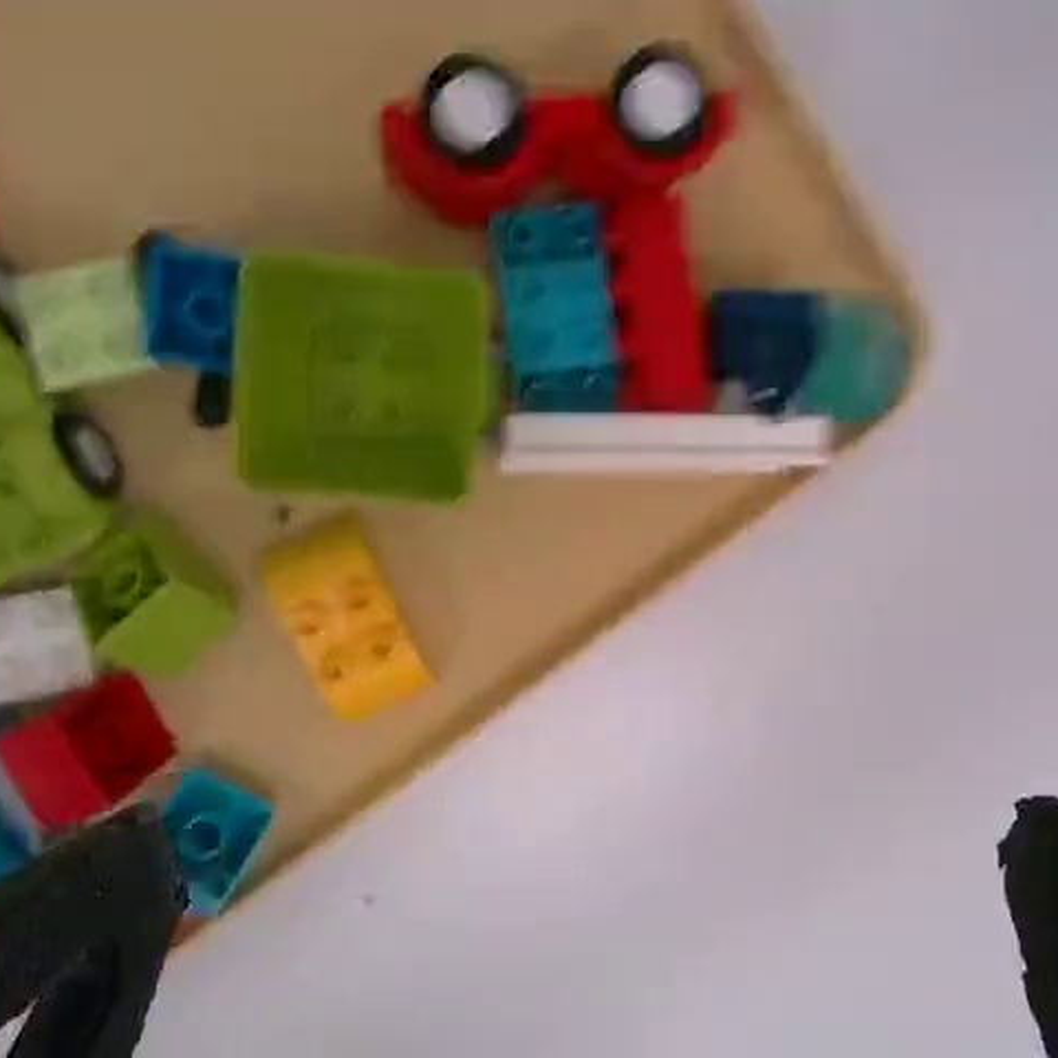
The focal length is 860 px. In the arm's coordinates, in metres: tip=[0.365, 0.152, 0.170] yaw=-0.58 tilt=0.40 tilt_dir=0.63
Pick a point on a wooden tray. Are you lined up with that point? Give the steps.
Wooden tray: pixel (527, 576)
Going straight down, the gripper lands at: (504, 589)
Offset right in the image ≈ 0.008 m
Offset up in the image ≈ 0.004 m
Image right, in the arm's axes = (cos(yaw), sin(yaw)) = (cos(-0.58), sin(-0.58)) = (0.836, -0.548)
Image up, in the arm's axes = (-sin(yaw), cos(yaw)) = (0.548, 0.836)
Move = offset right × image right + offset up × image up = 0.008 × (0.836, -0.548) + 0.004 × (0.548, 0.836) = (0.009, -0.001) m
Target = tip + move = (0.365, 0.152) + (0.009, -0.001) = (0.374, 0.151) m
Length of the move = √(0.009² + (-0.001)²) = 0.009 m
Lined up (within 0.02 m)? 0.009 < 0.02, so yes
